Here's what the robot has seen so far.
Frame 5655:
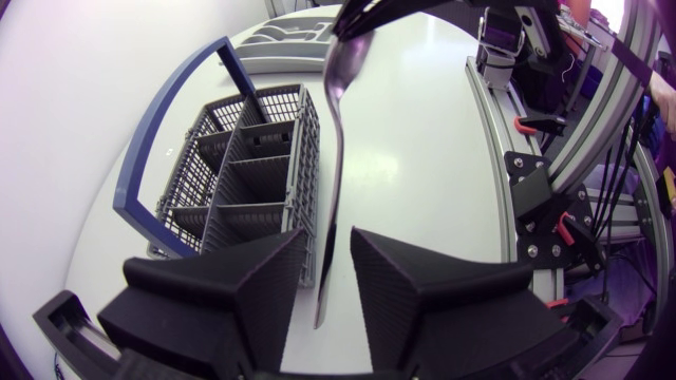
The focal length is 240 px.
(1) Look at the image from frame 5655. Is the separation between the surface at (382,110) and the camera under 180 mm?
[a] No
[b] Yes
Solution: [a] No
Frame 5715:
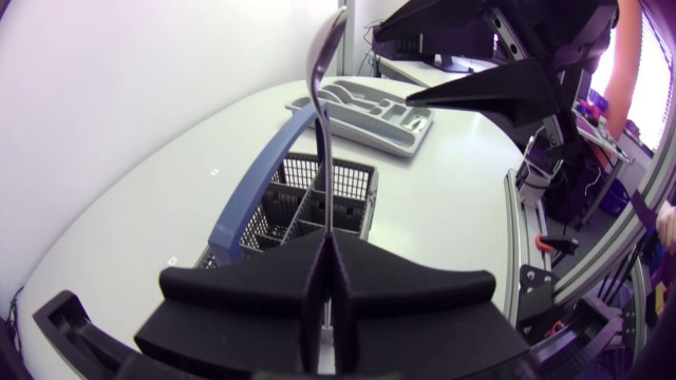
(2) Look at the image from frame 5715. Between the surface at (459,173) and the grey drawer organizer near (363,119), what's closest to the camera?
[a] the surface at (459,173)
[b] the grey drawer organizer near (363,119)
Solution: [a] the surface at (459,173)
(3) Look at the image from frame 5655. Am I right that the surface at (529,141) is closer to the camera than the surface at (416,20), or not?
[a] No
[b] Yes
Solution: [b] Yes
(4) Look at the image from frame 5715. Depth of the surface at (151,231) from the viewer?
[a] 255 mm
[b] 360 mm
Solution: [b] 360 mm
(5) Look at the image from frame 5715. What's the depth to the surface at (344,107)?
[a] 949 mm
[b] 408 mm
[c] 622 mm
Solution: [c] 622 mm
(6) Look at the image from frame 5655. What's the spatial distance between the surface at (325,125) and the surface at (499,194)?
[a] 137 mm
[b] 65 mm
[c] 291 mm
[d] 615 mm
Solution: [c] 291 mm
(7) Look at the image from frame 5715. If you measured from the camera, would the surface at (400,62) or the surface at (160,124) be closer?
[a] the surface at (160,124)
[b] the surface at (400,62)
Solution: [a] the surface at (160,124)
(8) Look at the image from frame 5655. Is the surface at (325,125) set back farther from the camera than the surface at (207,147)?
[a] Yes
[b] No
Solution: [a] Yes
